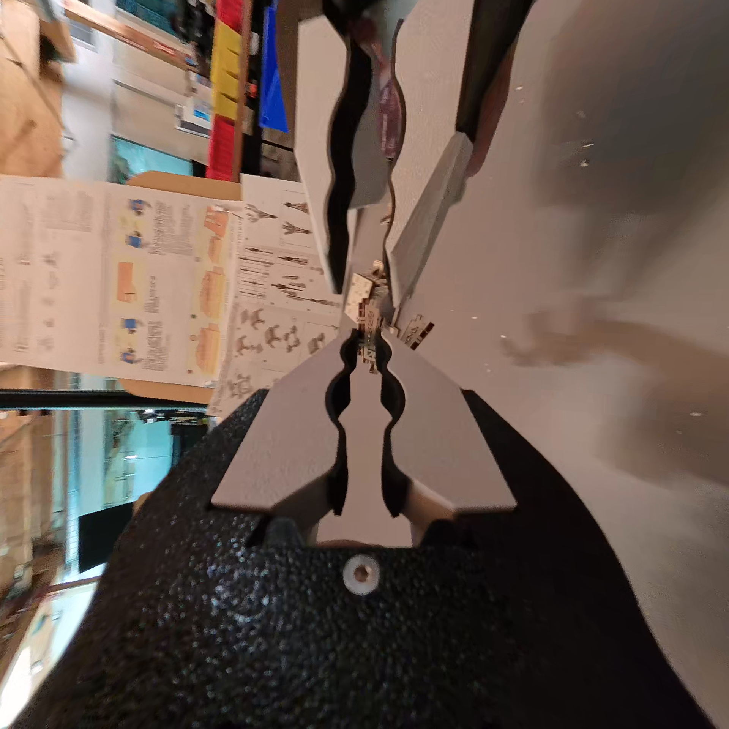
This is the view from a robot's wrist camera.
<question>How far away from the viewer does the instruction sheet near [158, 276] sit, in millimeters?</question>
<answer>Around 461 millimeters.</answer>
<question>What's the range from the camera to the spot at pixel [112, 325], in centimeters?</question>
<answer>Approximately 46.7 centimeters.</answer>
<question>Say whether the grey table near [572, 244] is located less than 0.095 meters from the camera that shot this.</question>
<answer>No.</answer>
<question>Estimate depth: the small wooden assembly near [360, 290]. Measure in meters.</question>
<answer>That's 0.330 meters.</answer>
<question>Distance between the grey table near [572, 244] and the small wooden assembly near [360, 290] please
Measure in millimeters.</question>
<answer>Around 197 millimeters, point to point.</answer>
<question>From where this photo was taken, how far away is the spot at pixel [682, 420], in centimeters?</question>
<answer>Depth: 13.5 centimeters.</answer>
